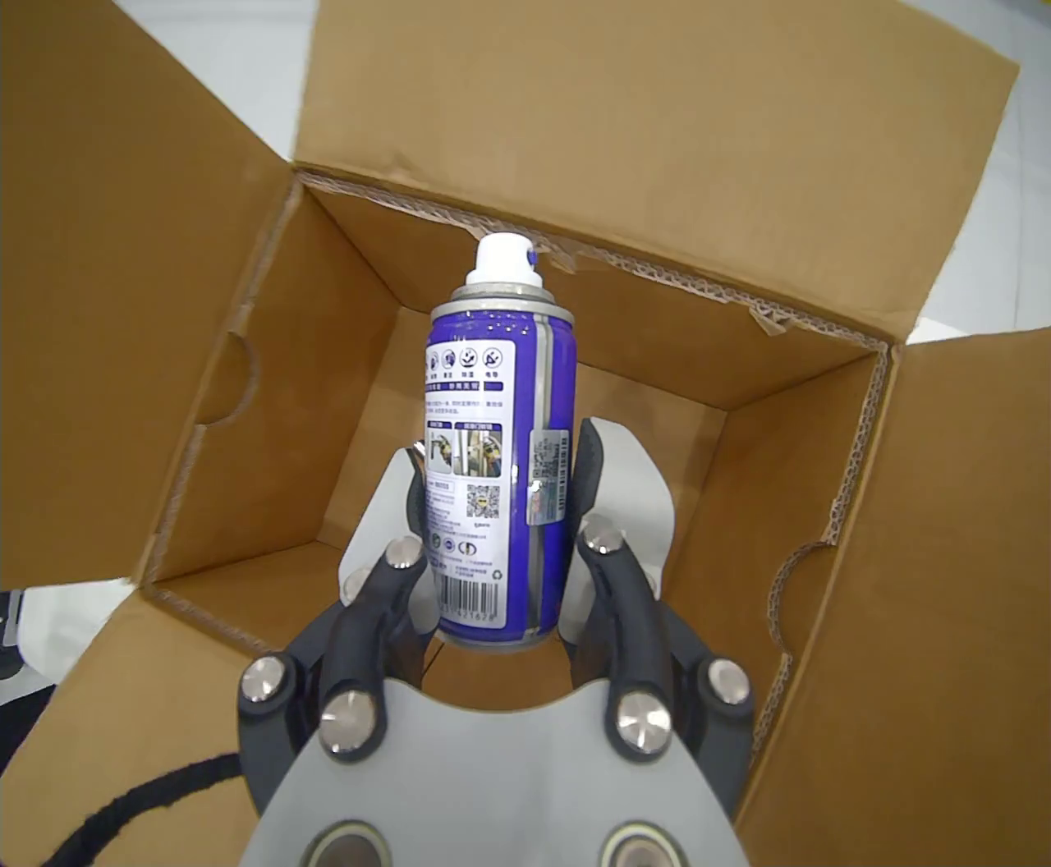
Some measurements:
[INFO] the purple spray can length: 11cm
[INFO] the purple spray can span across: 4cm
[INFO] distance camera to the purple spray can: 10cm
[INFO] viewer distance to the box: 16cm
